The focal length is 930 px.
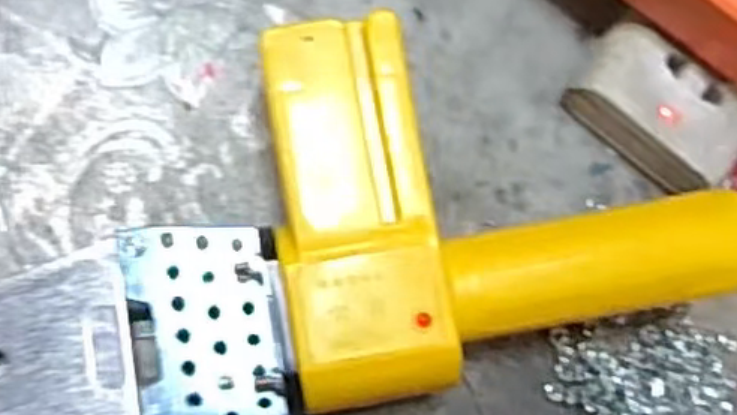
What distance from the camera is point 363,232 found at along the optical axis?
0.270 m

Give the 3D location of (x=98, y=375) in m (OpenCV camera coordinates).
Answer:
(-0.083, 0.051, 0.277)

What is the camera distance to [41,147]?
30.3cm

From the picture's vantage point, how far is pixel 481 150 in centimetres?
34.0

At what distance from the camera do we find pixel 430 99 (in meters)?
0.339

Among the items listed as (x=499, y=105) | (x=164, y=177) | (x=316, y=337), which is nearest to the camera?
(x=316, y=337)

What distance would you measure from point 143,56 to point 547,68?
145 mm

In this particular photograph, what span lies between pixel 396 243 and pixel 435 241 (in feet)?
0.038

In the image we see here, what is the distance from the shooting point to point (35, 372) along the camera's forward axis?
0.274m

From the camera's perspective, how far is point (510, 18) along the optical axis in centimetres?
34.9

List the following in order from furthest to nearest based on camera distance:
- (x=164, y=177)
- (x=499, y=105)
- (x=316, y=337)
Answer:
1. (x=499, y=105)
2. (x=164, y=177)
3. (x=316, y=337)

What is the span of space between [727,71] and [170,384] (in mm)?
210

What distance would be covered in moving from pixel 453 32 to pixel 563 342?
0.118m

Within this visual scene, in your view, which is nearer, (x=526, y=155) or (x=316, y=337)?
(x=316, y=337)

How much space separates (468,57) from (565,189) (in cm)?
6.0

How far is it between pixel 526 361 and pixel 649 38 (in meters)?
0.120

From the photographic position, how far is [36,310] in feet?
0.911

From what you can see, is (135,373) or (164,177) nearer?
(135,373)

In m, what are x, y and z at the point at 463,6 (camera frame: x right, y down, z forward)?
(0.034, -0.072, 0.345)

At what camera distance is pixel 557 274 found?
285mm

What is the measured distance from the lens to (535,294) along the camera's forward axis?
283 mm

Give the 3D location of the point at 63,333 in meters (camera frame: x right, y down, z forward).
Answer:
(-0.093, 0.039, 0.278)
